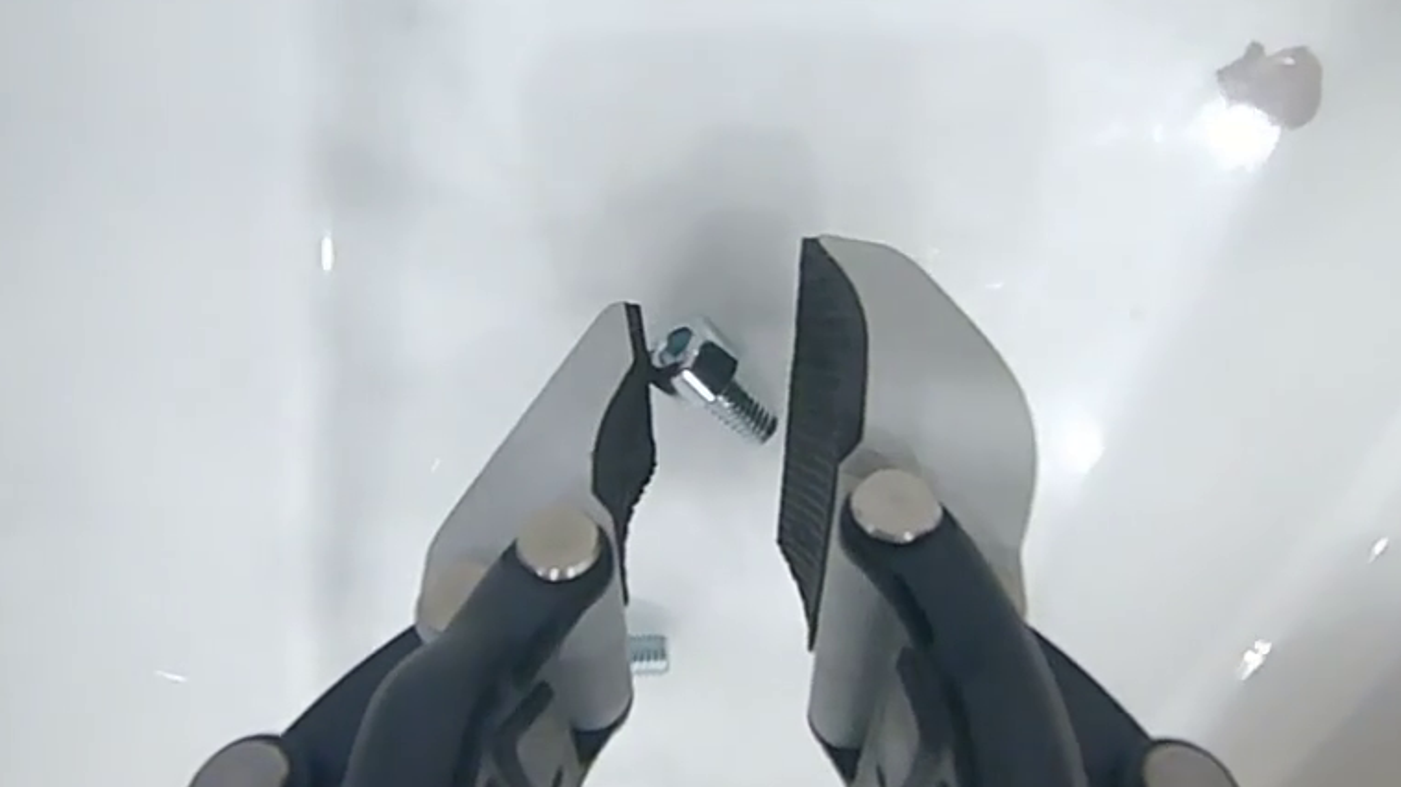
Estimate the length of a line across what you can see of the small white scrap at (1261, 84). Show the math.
Real span ≈ 1.5 cm
Opposite edges: (1216, 79), (1321, 91)
Apparent span = √((1321 - 1216)² + (91 - 79)²) = 106 px
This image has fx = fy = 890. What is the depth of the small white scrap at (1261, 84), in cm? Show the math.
Distance = focal length × real span / apparent span = 890 × 1.5 / 106 = 12.6 cm
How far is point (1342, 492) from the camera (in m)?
0.148
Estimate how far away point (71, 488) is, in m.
0.174
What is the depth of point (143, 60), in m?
0.134
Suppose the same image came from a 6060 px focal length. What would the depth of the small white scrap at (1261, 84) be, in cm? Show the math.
Distance = focal length × real span / apparent span = 6060 × 1.5 / 106 = 85.8 cm
